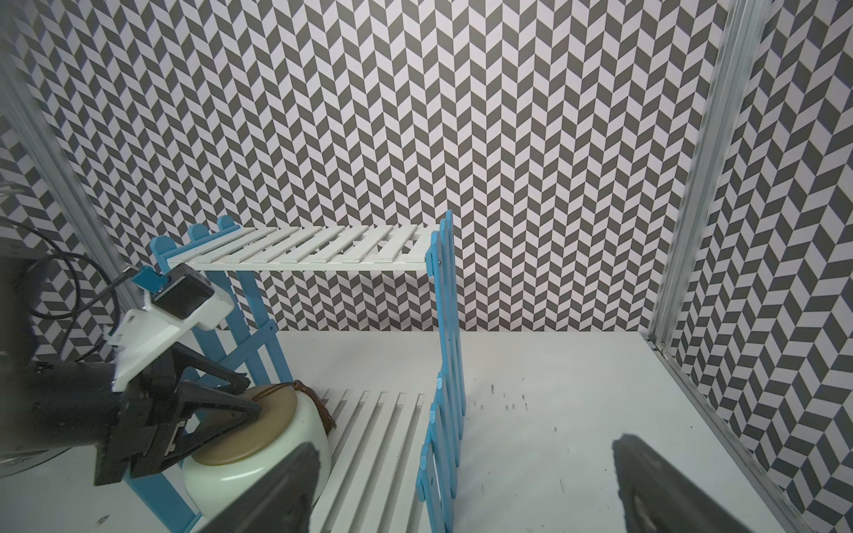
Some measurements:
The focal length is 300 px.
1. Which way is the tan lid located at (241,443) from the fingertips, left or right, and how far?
Roughly 0.210 m to the left.
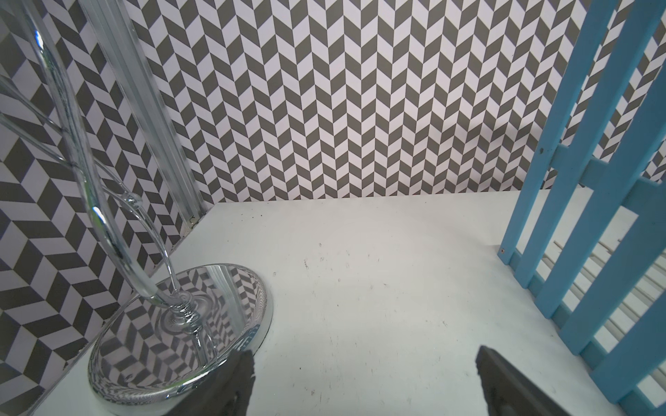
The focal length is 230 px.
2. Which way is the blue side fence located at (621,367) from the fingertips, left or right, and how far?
Roughly 0.206 m to the right.
